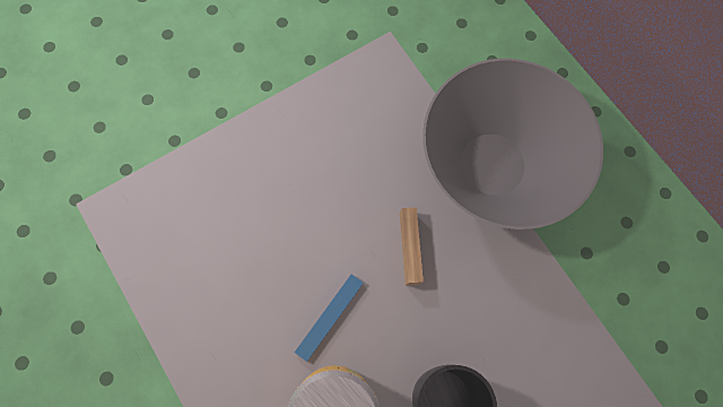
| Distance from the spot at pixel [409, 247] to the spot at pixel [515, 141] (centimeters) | 17.0 |
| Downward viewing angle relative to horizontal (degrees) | 75 |
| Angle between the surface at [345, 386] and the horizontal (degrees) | 0 |
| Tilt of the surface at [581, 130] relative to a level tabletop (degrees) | 57 |
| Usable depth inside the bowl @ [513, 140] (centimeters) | 7.0 |
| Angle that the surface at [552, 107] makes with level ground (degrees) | 55 |
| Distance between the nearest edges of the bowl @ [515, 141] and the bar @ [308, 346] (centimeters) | 12.1 |
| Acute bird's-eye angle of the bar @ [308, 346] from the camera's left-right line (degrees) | 54 |
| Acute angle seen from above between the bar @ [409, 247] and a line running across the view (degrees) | 86 |
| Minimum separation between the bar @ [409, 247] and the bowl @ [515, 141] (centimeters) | 4.1 |
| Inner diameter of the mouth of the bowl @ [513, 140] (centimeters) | 16.7 |
